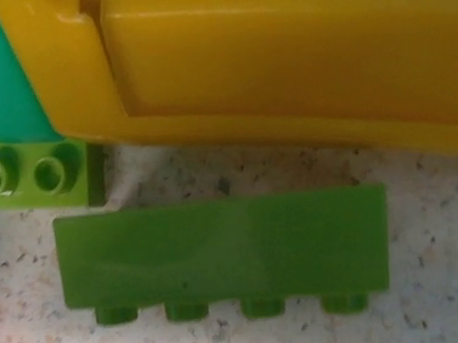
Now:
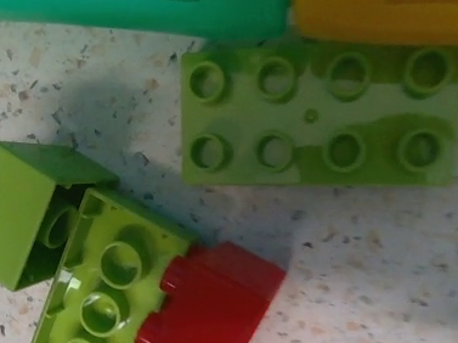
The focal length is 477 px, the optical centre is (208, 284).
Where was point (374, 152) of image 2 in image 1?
[21, 179]
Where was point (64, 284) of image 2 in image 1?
out of view
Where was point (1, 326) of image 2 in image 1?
out of view
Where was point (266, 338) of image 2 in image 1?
out of view
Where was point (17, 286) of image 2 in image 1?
out of view
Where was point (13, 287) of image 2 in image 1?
out of view
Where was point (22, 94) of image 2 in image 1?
out of view
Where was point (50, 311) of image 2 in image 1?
out of view
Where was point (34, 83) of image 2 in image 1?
out of view
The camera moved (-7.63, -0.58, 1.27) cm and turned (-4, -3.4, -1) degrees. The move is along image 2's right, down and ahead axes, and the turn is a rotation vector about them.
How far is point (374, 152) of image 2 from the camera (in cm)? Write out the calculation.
Same point in image 1: (21, 179)
Lens distortion: small
Without the rotation = (21, 179) rotated by (4, 3.4, 1) degrees = (52, 143)
Disparity in x = 52 - 374 = -322 px
Pixels from centre = 52 - 208 = -156 px
Depth = (focal length × move right - pixels from centre × move ahead) / disparity = (477 × (-7.63) - (-156) × 1.27) / (-322) = (-3639.51 - (-198.12)) / (-322) = -3441.39 / (-322) = 10.7 cm
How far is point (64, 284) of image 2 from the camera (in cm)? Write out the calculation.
Same point in image 1: out of view, so can't triangulate
Depth by eye ≈ 13.6 cm
